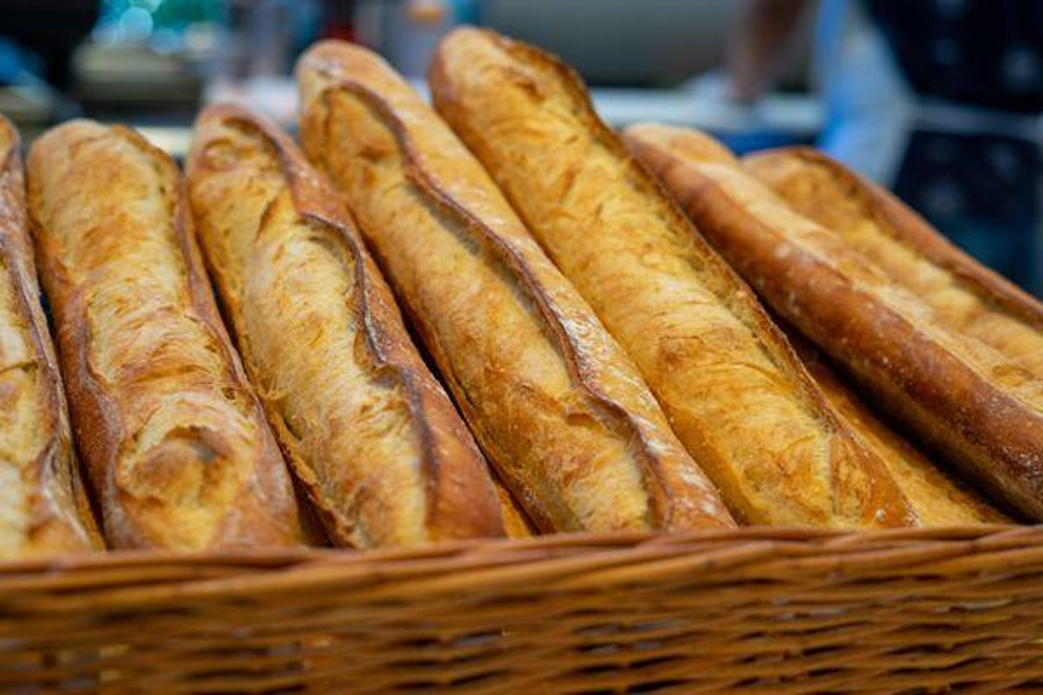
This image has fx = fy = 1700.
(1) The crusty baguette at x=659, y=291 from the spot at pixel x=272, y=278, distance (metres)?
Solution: Roughly 0.196 metres in a straight line.
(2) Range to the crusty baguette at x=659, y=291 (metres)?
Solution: About 0.862 metres from the camera.
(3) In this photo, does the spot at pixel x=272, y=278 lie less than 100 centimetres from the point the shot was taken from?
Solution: yes
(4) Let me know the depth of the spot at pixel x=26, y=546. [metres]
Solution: Maybe 0.685 metres.
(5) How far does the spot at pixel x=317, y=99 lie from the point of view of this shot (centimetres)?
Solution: Roughly 100.6 centimetres from the viewpoint.
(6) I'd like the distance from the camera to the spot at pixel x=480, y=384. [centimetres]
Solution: 82.5 centimetres or so.
